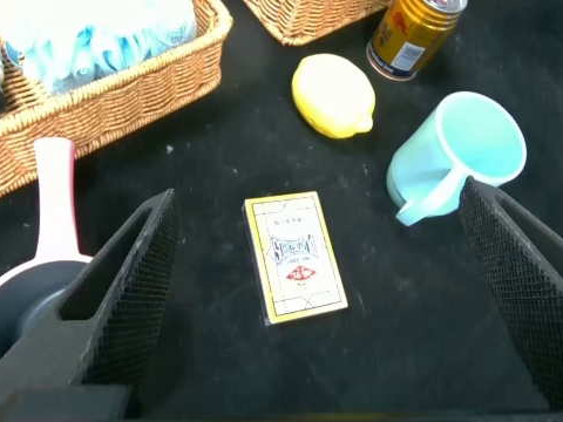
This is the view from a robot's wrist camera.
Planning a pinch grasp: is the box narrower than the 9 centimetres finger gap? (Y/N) Y.
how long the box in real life 9.6 centimetres.
